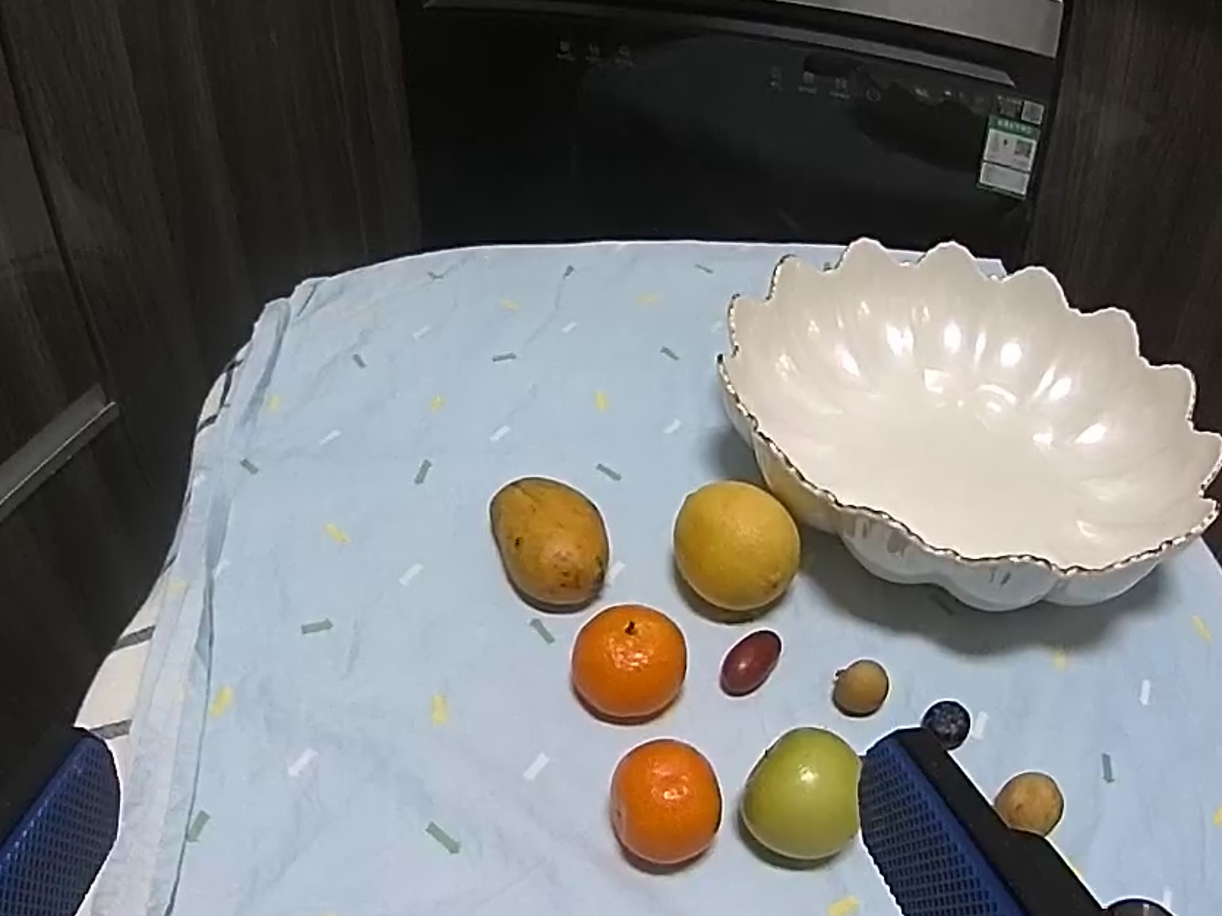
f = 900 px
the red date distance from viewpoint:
0.363 m.
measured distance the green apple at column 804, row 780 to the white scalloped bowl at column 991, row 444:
0.279 m.
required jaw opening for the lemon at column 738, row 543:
0.056 m.
